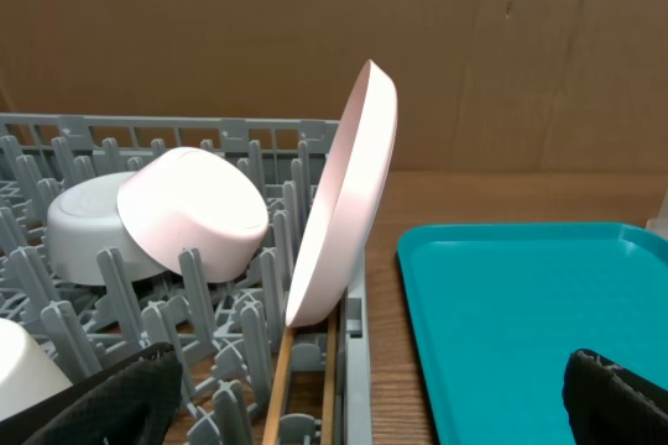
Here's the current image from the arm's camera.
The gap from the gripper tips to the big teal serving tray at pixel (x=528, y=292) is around 320 millimetres.
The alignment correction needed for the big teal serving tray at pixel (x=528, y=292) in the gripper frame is 145 millimetres to the right and 153 millimetres down.
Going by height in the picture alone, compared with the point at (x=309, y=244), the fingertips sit lower.
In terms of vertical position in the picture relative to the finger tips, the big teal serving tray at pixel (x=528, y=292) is further up.
